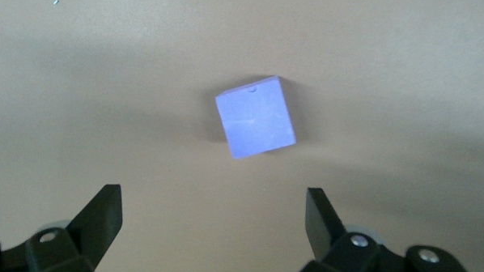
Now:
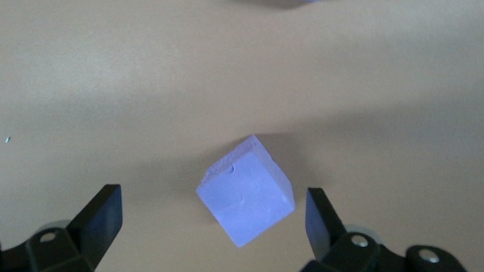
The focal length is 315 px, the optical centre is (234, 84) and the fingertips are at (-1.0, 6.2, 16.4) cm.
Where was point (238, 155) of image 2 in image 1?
[261, 82]
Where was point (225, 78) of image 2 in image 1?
[271, 17]
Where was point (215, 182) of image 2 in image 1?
[235, 96]
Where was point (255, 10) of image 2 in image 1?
out of view
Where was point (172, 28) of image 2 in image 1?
out of view
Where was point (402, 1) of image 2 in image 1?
[456, 5]
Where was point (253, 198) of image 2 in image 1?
[262, 122]
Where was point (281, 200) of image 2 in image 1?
[286, 131]
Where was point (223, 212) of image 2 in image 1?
[232, 124]
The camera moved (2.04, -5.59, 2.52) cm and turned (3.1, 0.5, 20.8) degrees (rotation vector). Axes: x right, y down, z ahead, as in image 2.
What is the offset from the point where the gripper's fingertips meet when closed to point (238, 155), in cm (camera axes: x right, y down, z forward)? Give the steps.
Same point in image 1: (261, 82)
Lens distortion: small
Corrected for the turn = (261, 82) rotated by (-3.1, -0.5, -20.8) degrees = (259, 90)
Shift in y = 90 − 155 = -65 px
Pixels from centre = 90 − 84 = 6 px
Depth = (focal length × move down − pixels from centre × move ahead) / shift = (315 × (-5.59) − 6 × 2.52) / (-65) = (-1760.85 − 15.12) / (-65) = -1775.97 / (-65) = 27.3 cm
Right of the camera = (x − centre x) × depth / focal length = (238 − 234) × 27.3 / 315 = 0.3 cm
Down from the camera = (y − centre y) × depth / focal length = (155 − 84) × 27.3 / 315 = 6.2 cm
Offset = (right, down, depth) − fingertips = (0.3, 6.2, 27.3) − (-1.0, 6.2, 16.4) = (1.3, 0.0, 10.9) cm
Between the fingers? no
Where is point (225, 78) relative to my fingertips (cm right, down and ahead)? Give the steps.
Same point in image 1: (271, 17)
Lens distortion: small
Corrected for the turn = (271, 17) rotated by (-3.1, -0.5, -20.8) degrees = (245, 26)
Shift in y = 26 − 78 = -52 px
Pixels from centre = 26 − 84 = -58 px
Depth = (focal length × move down − pixels from centre × move ahead) / shift = (315 × (-5.59) − (-58) × 2.52) / (-52) = (-1760.85 − (-146.16)) / (-52) = -1614.69 / (-52) = 31.1 cm
Right of the camera = (x − centre x) × depth / focal length = (225 − 234) × 31.1 / 315 = -0.9 cm
Down from the camera = (y − centre y) × depth / focal length = (78 − 84) × 31.1 / 315 = -0.6 cm
Offset = (right, down, depth) − fingertips = (-0.9, -0.6, 31.1) − (-1.0, 6.2, 16.4) = (0.1, -6.8, 14.7) cm
Between the fingers? no
